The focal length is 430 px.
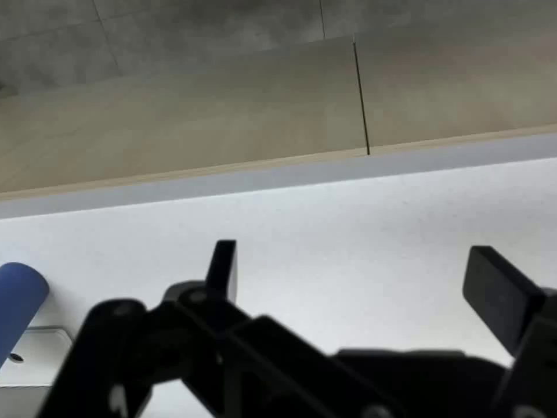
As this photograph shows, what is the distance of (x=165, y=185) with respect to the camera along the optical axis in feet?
1.388

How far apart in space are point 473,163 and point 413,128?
0.418ft

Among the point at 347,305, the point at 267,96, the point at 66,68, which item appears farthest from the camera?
the point at 66,68

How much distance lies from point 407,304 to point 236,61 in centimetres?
74.4

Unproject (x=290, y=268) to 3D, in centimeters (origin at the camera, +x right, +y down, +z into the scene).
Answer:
(1.2, 6.0, 42.7)

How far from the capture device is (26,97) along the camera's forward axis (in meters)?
1.119

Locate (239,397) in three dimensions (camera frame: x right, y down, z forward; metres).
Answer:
(-0.009, 0.044, 0.099)

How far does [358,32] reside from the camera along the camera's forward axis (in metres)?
1.098

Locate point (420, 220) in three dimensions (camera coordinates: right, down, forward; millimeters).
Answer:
(126, 10, 380)

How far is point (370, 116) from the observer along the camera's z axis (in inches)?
20.53

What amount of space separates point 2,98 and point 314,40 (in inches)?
34.49

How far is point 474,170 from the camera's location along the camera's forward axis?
35.0 centimetres

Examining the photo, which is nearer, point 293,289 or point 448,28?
point 293,289

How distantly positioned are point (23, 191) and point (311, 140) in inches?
14.33

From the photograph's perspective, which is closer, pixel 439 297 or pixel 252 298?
pixel 439 297

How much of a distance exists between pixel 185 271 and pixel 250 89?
1.332 feet

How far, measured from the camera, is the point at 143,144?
1.964 feet

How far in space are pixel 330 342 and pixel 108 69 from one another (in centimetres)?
112.3

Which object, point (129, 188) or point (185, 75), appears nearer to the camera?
point (129, 188)

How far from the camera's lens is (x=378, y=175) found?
367 millimetres

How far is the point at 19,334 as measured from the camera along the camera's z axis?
0.439 meters

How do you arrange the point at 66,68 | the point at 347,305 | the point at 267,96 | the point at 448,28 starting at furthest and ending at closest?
the point at 66,68, the point at 448,28, the point at 267,96, the point at 347,305

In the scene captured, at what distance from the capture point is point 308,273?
1.403ft
